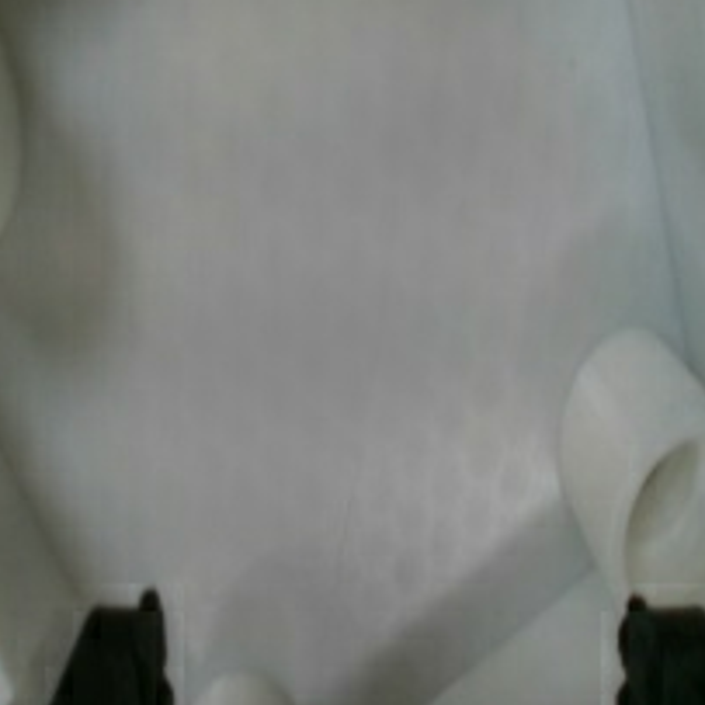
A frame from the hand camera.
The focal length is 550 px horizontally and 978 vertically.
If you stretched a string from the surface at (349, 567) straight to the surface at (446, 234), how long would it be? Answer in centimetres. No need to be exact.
6 centimetres.
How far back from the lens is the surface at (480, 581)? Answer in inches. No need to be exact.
6 inches.
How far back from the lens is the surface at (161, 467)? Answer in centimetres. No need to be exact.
14 centimetres.
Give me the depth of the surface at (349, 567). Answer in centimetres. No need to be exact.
15 centimetres.
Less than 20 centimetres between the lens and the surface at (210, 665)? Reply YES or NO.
YES.
